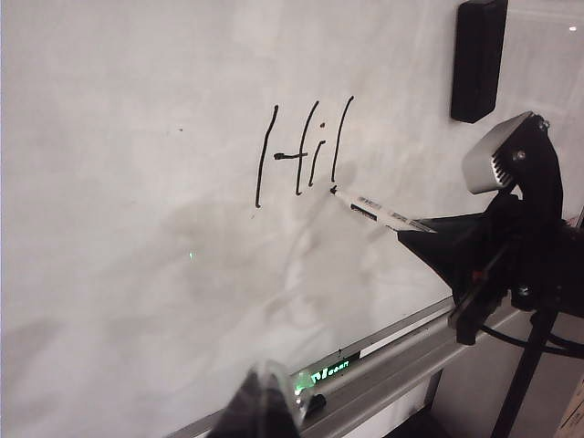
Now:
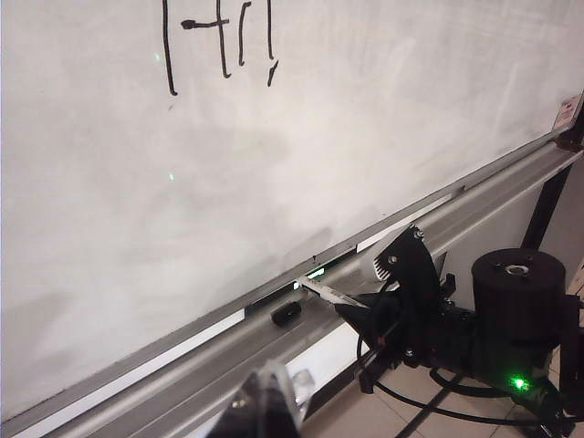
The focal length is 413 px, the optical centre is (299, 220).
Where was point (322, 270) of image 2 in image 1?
[346, 363]
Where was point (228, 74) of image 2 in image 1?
[299, 192]
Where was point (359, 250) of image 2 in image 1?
[380, 346]
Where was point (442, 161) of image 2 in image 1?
hidden
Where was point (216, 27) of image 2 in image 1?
[297, 158]
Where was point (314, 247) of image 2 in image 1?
[340, 341]
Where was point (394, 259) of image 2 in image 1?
moved
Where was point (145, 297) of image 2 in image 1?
[195, 379]
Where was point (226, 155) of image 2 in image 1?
[285, 256]
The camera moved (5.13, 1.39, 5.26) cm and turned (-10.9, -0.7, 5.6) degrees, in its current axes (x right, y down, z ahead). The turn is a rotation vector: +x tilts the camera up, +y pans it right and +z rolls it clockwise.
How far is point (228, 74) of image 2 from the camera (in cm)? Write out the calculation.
Match in image 1: (299, 192)
Lens distortion: small
Without the rotation = (299, 192) rotated by (10.9, 0.7, -5.6) degrees = (297, 111)
Shift in x = 297 − 228 = 69 px
Pixels from centre = 297 − 299 = -2 px
Depth = (focal length × move right − pixels from centre × move ahead) / shift = (413 × 5.13 − (-2) × 5.26) / 69 = (2118.69 − (-10.52)) / 69 = 2129.21 / 69 = 30.9 cm
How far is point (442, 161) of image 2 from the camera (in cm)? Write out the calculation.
Match in image 1: hidden, so can't triangulate
Depth ≈ 61.2 cm
